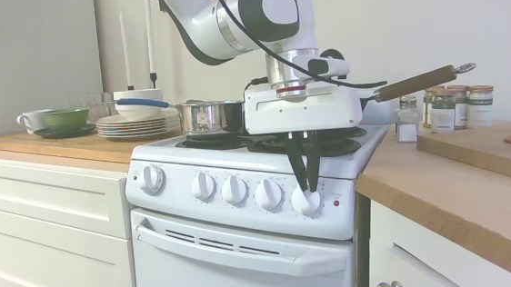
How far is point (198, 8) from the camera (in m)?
0.547
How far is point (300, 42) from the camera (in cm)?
54.5
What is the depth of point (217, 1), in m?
0.512
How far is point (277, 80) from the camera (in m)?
0.557
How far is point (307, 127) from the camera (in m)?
0.563
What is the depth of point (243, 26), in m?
0.478
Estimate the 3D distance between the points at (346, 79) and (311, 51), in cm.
7.1
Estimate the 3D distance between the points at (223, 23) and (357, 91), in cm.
22.2
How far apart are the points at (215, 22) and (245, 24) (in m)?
0.055
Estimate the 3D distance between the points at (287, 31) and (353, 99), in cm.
13.5
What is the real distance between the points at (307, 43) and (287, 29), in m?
0.061
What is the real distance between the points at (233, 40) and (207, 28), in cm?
4.7
